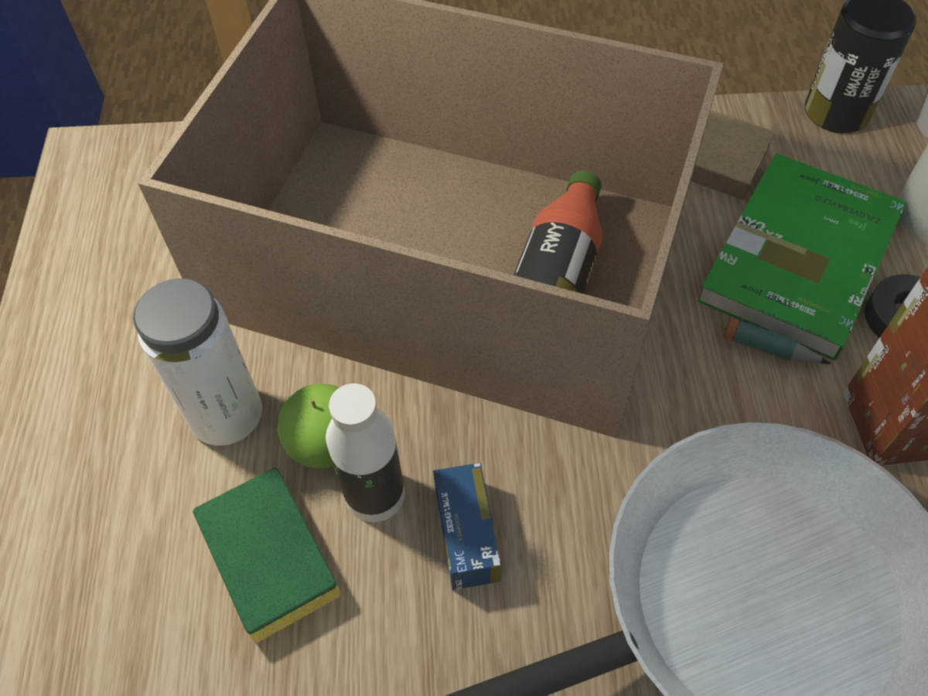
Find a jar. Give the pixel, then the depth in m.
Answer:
[198, 359], 0.628 m

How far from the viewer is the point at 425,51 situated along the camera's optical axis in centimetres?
80.7

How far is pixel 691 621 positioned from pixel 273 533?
30.9 centimetres

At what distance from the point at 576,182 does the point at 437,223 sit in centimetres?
13.5

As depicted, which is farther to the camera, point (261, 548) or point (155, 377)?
point (155, 377)

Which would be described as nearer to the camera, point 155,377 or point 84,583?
point 84,583

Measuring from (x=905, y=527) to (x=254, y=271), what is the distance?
20.61 inches

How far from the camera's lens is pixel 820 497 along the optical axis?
27.54 inches

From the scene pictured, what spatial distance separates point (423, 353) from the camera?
727 millimetres

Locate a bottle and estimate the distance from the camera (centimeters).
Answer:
(364, 454), 60.8 centimeters

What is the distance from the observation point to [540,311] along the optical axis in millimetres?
624

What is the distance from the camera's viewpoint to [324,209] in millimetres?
867

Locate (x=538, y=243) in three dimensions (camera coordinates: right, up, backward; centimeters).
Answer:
(6.3, 8.8, -76.7)

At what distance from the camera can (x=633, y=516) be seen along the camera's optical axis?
26.20 inches

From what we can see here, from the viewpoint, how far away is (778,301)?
0.777 metres

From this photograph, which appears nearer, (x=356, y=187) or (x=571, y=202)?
(x=571, y=202)

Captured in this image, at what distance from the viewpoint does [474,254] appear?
2.737 ft

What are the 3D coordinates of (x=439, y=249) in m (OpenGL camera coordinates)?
(-0.022, 0.091, -0.838)

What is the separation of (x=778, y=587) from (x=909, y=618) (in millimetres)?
90
